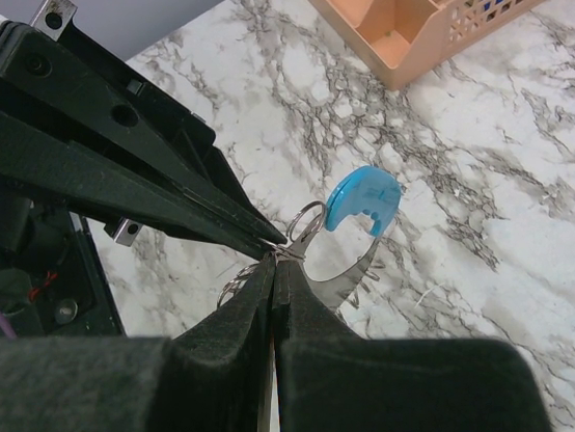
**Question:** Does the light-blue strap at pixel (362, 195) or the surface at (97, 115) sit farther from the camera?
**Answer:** The light-blue strap at pixel (362, 195)

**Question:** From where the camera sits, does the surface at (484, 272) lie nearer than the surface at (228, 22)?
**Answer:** Yes

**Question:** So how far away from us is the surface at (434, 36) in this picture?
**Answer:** Approx. 45.0 centimeters

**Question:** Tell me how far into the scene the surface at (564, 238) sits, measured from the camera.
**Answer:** Approx. 39.6 centimeters

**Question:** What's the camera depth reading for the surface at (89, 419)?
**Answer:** Approx. 3.0 centimeters

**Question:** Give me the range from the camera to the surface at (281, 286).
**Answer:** Approx. 11.2 centimeters

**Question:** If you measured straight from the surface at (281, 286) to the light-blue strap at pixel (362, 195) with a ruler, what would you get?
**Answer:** Approx. 10.5 centimeters

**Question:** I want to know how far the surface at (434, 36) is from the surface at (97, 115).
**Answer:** Approx. 41.1 centimeters

